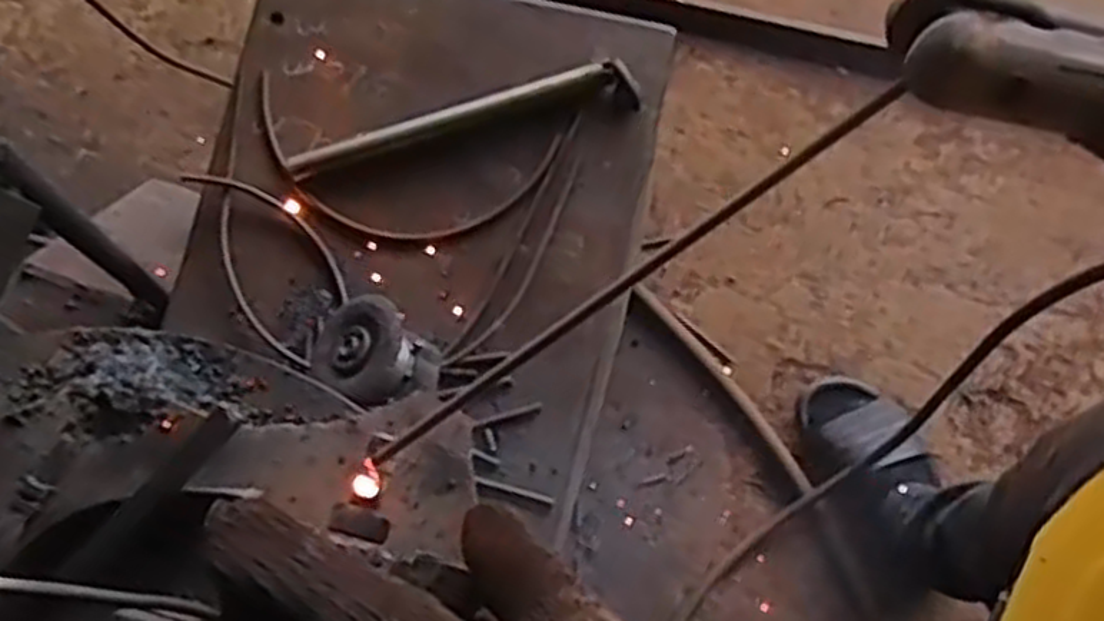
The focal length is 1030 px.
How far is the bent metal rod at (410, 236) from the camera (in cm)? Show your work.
Edges: (258, 96), (553, 162)
Actual span ≈ 22.7 cm
Span in the image = √((553 - 258)² + (162 - 96)²) = 302 px
Depth = focal length × actual span / span in the image = 1030 × 22.7 / 302 = 77.4 cm
